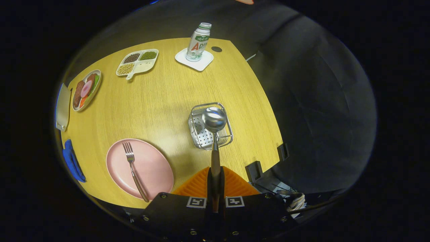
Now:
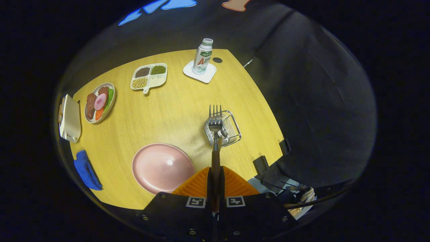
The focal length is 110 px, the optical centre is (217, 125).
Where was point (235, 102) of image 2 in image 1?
[231, 94]
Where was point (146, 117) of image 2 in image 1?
[126, 106]
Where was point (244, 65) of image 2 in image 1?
[246, 58]
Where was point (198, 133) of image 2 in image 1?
[181, 128]
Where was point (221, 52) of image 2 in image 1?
[222, 42]
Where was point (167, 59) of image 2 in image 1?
[161, 45]
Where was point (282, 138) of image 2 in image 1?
[281, 142]
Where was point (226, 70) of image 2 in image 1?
[225, 60]
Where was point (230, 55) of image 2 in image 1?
[231, 46]
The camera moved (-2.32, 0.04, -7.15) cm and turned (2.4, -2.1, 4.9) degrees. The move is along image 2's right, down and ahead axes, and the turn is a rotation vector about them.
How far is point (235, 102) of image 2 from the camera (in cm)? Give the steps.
Same point in image 1: (231, 94)
Lens distortion: too large to triangulate
Estimated depth: about 45.3 cm
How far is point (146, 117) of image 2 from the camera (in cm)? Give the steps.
Same point in image 1: (126, 106)
Lens distortion: too large to triangulate
Estimated depth: about 32.6 cm
